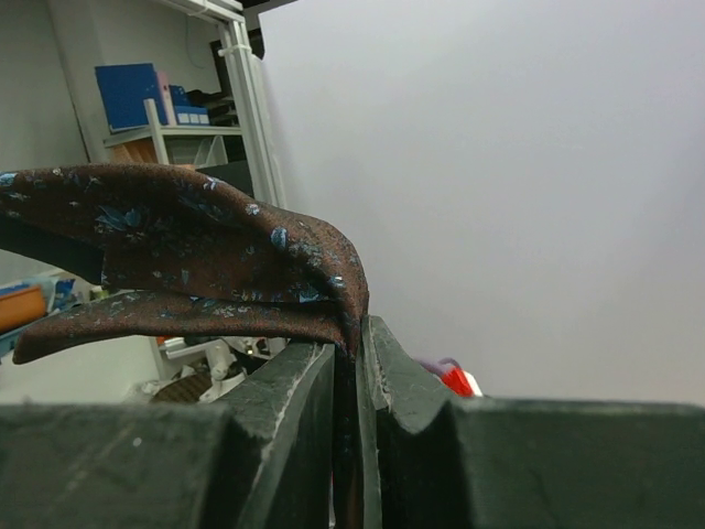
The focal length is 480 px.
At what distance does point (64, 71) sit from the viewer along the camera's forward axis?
2342 mm

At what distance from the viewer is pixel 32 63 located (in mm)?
2219

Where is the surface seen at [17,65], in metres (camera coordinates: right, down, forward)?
(-1.528, -0.907, 2.160)

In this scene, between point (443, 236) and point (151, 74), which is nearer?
point (443, 236)

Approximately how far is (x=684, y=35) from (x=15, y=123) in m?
2.522

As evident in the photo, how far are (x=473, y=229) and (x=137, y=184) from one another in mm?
606

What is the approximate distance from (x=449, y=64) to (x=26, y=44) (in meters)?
2.378

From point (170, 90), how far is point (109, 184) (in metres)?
2.523

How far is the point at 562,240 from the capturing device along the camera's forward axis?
66.8 cm

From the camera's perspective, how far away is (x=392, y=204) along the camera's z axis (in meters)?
0.723

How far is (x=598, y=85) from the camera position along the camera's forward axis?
0.607 metres

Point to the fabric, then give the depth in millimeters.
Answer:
(190,243), 151 millimeters

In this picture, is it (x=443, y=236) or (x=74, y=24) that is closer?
(x=443, y=236)

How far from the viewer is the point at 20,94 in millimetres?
2167

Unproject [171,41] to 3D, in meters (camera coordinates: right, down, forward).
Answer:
(-1.028, -1.268, 2.701)

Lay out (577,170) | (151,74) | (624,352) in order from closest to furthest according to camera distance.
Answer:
(577,170) → (624,352) → (151,74)

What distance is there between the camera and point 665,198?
621 millimetres

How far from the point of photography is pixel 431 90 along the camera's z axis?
26.18 inches
